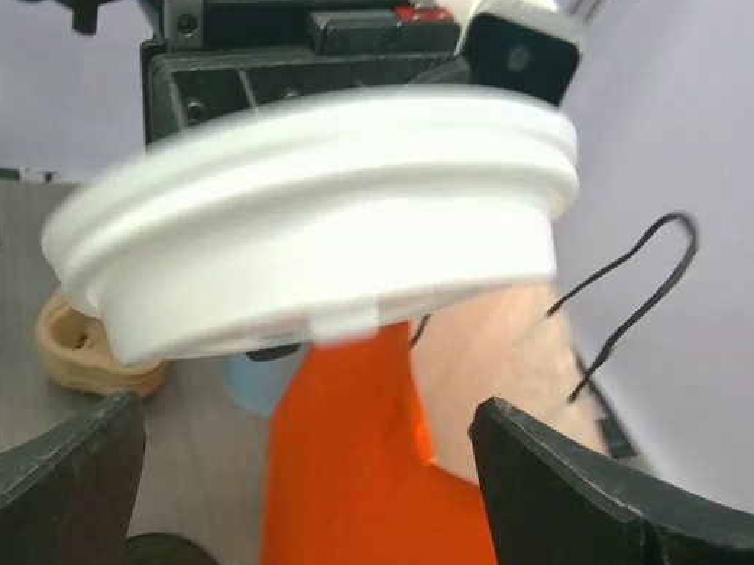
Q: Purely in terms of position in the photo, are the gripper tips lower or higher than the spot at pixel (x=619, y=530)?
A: higher
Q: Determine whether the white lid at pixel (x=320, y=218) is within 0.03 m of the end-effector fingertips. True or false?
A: false
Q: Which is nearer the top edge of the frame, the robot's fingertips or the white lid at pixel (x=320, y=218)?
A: the white lid at pixel (x=320, y=218)
